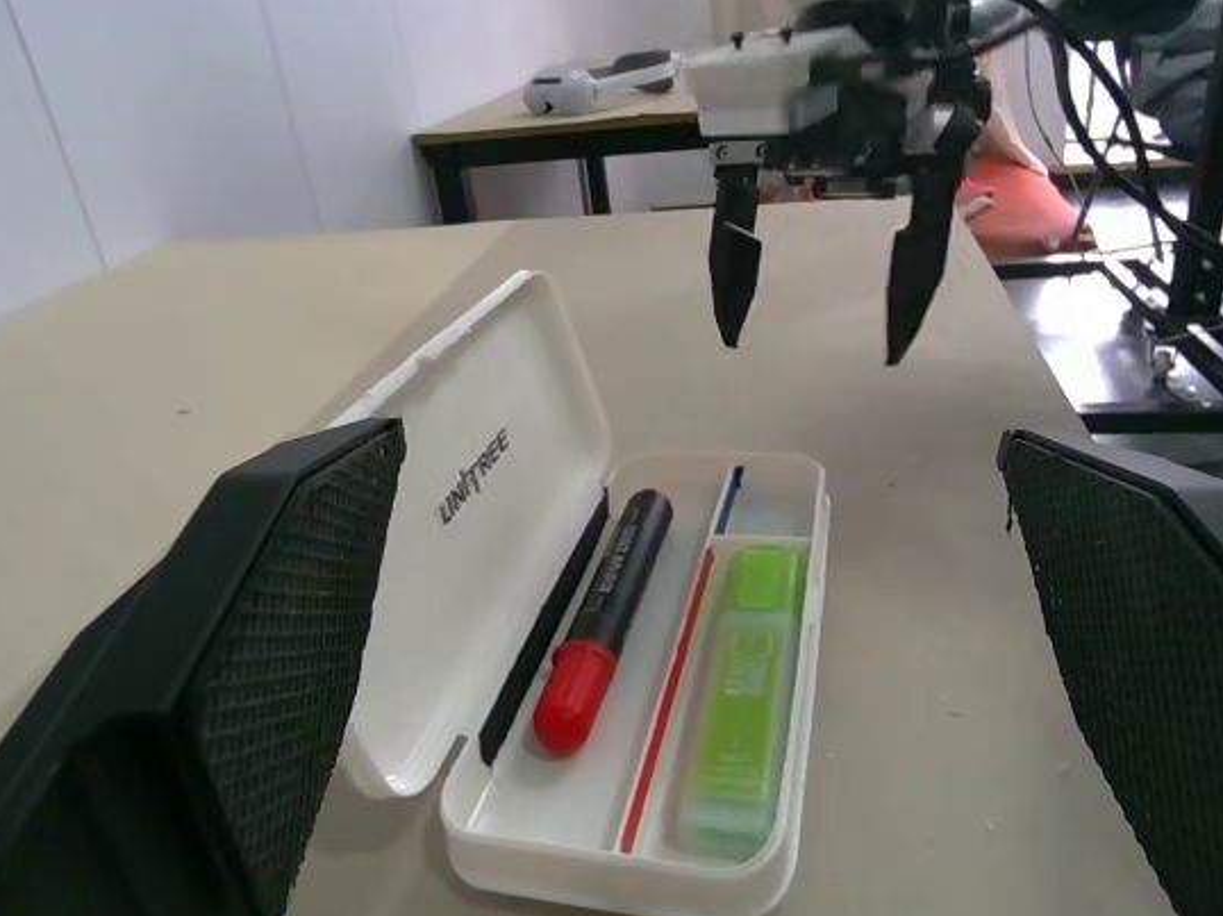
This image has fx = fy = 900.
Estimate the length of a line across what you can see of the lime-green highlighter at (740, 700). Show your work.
True size ≈ 2.4 cm
Endpoints: (705, 693), (789, 710)
Size in pixels = √((789 − 705)² + (710 − 693)²) = 86 px
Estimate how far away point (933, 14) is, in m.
0.320
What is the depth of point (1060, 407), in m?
0.387
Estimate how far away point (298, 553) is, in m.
0.073
